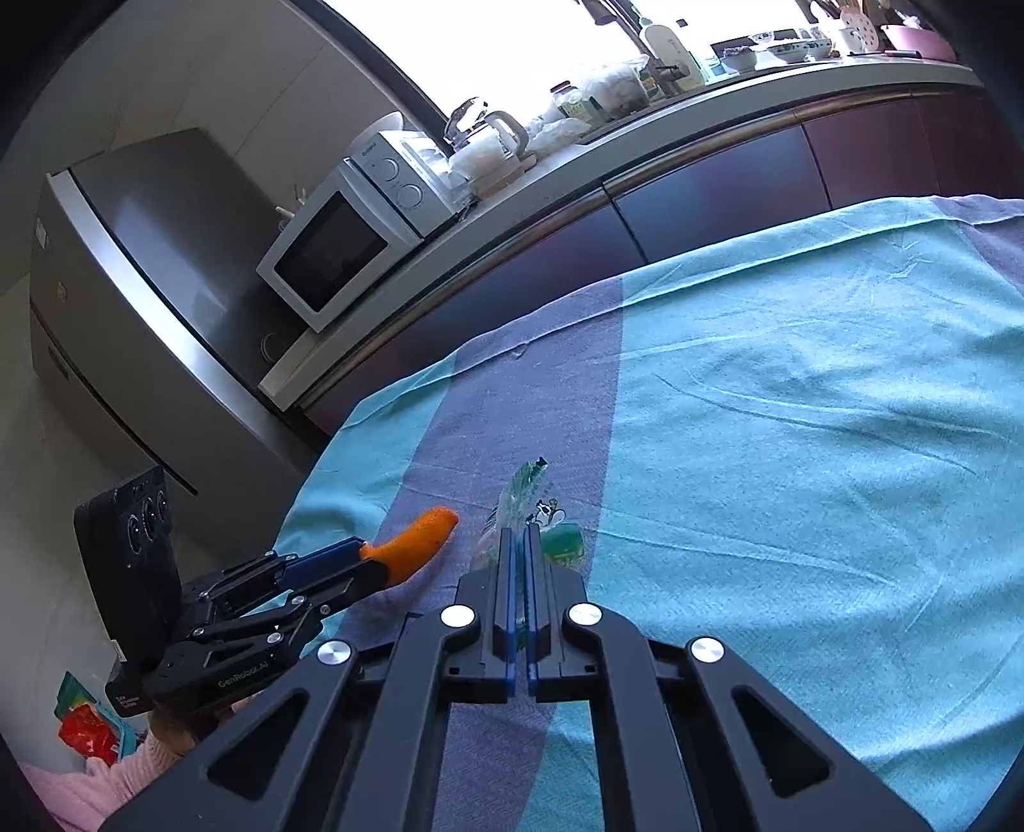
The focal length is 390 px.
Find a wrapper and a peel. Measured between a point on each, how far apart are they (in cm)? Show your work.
Wrapper: at (564, 543), depth ≈ 14.3 cm
Peel: at (420, 538), depth ≈ 19.9 cm
Offset across the image ≈ 6.9 cm
Depth offset = 19.9 − 14.3 = 5.6 cm
Distance = √(offset across the image² + depth offset²) = √(6.9² + 5.6²) = 8.9 cm
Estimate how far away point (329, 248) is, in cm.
71.2
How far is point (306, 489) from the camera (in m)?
0.425
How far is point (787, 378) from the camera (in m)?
0.141
